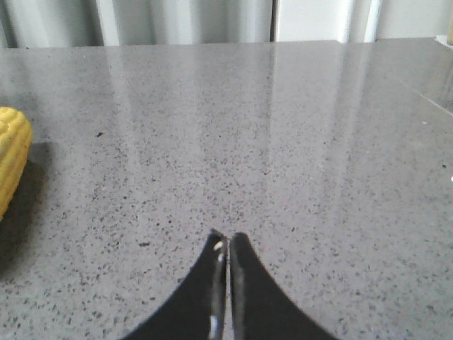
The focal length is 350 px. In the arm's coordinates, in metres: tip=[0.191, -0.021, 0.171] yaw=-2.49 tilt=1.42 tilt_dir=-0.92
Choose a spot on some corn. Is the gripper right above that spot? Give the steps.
Corn: pixel (16, 132)
Going straight down, the gripper lands: below the image
Gap right in the image ≈ -0.145 m
Gap up in the image ≈ 0.138 m
Image right, in the arm's axes = (cos(yaw), sin(yaw)) = (cos(-2.49), sin(-2.49)) = (-0.795, -0.606)
Image up, in the arm's axes = (-sin(yaw), cos(yaw)) = (0.606, -0.795)
Move = gap right · image right + gap up · image up = -0.145 · (-0.795, -0.606) + 0.138 · (0.606, -0.795) = (0.199, -0.022) m
Goal = tip + move = (0.191, -0.021) + (0.199, -0.022) = (0.390, -0.043) m
Length of the move = √(0.199² + (-0.022)²) = 0.200 m
Lined up (within 0.02 m)? 0.200 ≥ 0.02, so no
